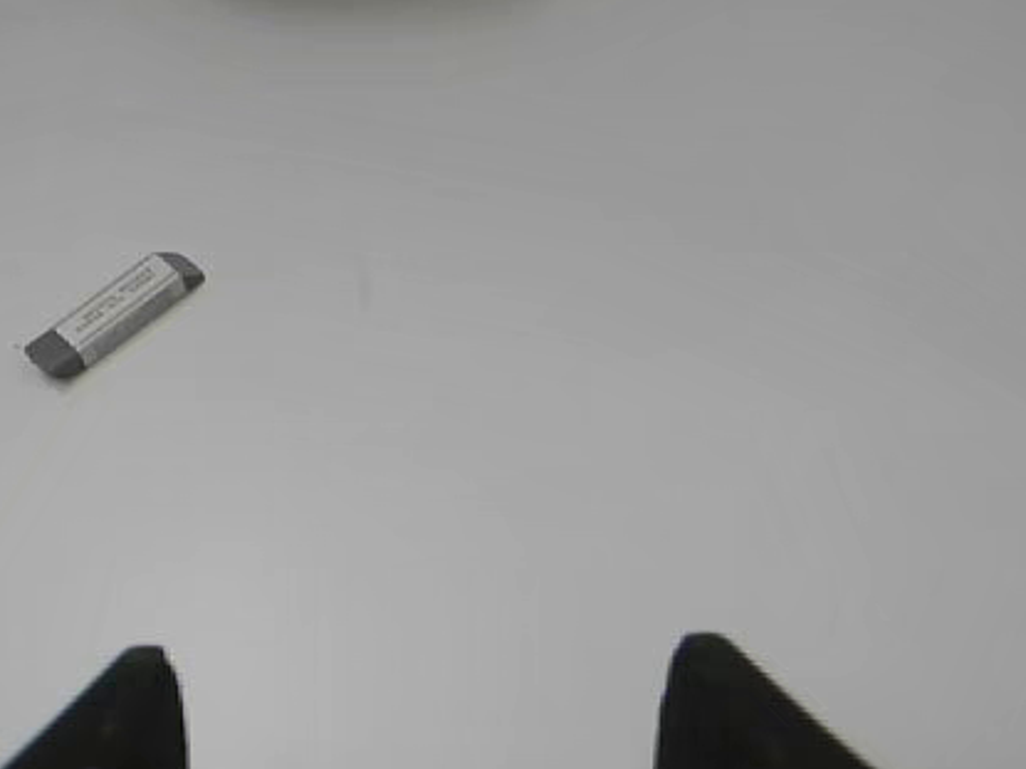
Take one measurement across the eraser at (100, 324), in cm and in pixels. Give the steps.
Real size ~ 6.3 cm
Edges: (39, 370), (188, 260)
Size in the image = sqrt((188 - 39)**2 + (370 - 260)**2) = 185 px
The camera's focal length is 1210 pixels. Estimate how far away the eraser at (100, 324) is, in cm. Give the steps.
Depth = focal length * real size / size in the image = 1210 * 6.3 / 185 = 41.2 cm
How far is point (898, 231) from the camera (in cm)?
42.0
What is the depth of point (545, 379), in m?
0.399
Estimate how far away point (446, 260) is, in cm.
42.5
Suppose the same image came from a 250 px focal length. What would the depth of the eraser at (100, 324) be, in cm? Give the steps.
Depth = focal length * real size / size in the image = 250 * 6.3 / 185 = 8.5 cm
